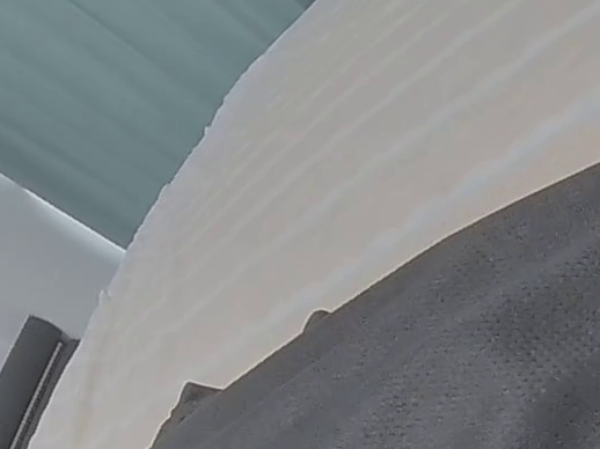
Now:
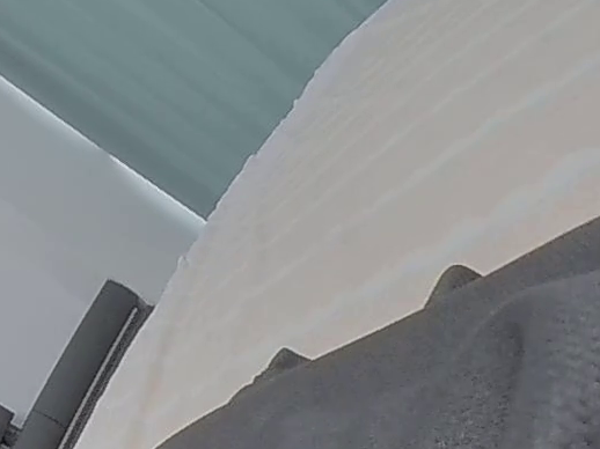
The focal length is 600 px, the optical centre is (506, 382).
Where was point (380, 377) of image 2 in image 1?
[261, 401]
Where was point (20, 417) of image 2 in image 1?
out of view
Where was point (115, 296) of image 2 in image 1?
[38, 333]
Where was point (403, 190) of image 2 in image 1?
[296, 229]
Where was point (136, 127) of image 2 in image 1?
[50, 160]
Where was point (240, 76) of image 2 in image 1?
[152, 105]
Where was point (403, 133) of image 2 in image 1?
[298, 173]
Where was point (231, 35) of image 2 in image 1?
[141, 64]
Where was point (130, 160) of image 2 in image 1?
[45, 193]
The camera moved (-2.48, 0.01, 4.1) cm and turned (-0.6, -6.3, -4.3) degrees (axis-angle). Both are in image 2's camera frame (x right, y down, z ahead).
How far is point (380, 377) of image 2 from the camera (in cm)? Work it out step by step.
In image 1: (261, 401)
Lens distortion: too large to triangulate
Depth ~ 13.6 cm
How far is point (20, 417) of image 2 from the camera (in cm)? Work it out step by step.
In image 1: out of view, so can't triangulate
Depth ~ 184.1 cm
